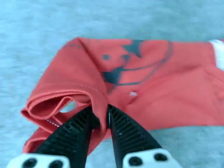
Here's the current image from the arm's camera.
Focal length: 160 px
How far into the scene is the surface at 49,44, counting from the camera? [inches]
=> Its depth is about 9.0 inches.
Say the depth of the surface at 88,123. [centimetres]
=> About 10.7 centimetres from the camera.
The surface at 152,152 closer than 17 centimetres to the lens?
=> Yep
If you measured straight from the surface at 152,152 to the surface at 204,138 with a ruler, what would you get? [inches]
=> They're about 8.2 inches apart.
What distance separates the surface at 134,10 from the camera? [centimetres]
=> Approximately 22.5 centimetres.
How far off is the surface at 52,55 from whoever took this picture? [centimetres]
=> The camera is 22.8 centimetres from the surface at 52,55.
